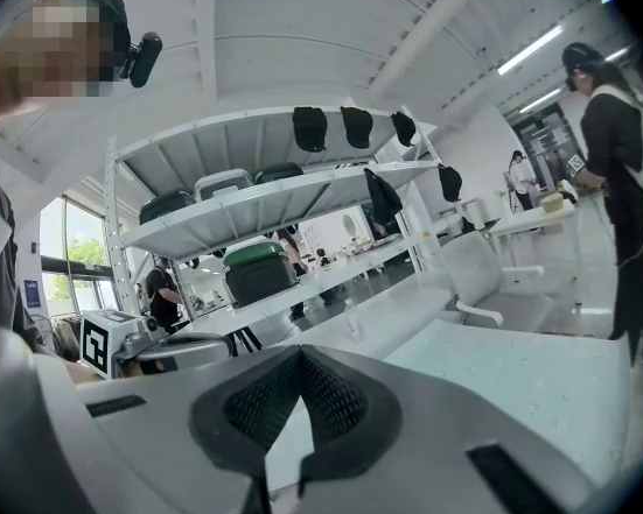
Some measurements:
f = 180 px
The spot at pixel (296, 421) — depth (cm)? About 41.8 cm.
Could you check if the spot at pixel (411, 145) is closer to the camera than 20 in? No.
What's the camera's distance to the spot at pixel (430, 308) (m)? About 0.887 m.
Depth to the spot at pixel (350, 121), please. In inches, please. About 31.6 in.
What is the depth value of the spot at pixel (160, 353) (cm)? About 12.4 cm.
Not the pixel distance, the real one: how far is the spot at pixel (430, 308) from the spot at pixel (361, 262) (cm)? About 53.0 cm.
